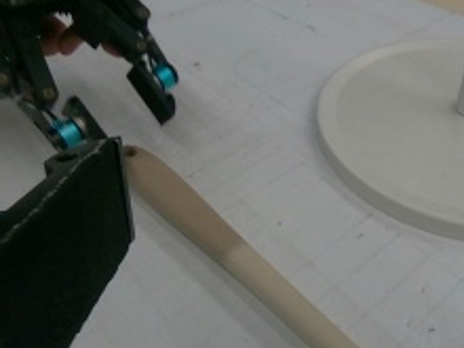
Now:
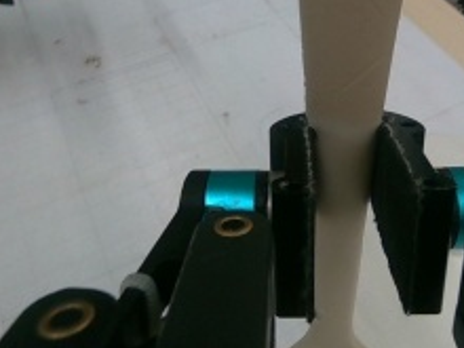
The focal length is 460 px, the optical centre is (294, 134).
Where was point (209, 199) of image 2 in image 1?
moved
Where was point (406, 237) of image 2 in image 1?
on the gripper
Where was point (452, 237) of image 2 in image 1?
on the gripper
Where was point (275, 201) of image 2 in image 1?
on the gripper
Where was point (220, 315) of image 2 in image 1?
on the gripper
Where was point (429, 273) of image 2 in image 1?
on the gripper
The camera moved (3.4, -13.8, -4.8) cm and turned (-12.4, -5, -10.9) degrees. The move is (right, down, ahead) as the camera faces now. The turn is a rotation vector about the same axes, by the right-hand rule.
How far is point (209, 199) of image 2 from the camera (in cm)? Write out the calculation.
Match in image 1: it moved, so can't triangulate
Estimated depth: about 8.1 cm
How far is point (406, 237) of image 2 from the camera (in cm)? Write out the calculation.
Match in image 1: it moves with the camera, so can't triangulate
Estimated depth: about 8.0 cm
